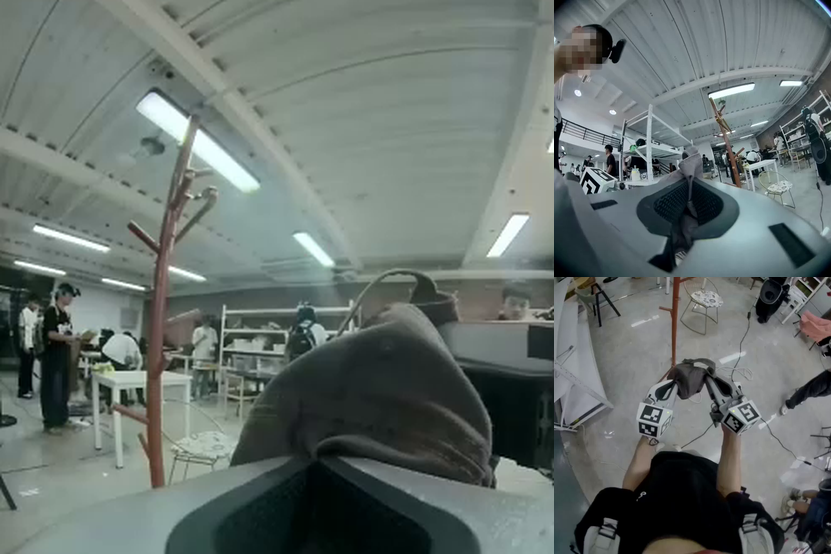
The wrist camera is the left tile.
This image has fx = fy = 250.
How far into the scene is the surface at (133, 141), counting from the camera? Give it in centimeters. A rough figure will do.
Around 236 centimeters.
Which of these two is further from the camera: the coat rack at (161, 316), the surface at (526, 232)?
The surface at (526, 232).
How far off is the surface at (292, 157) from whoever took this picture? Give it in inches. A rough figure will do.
Around 98 inches.
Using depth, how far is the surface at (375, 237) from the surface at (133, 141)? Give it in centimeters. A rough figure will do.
Around 348 centimeters.
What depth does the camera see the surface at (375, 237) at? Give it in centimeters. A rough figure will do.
Around 395 centimeters.
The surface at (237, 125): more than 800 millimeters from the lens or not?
Yes.
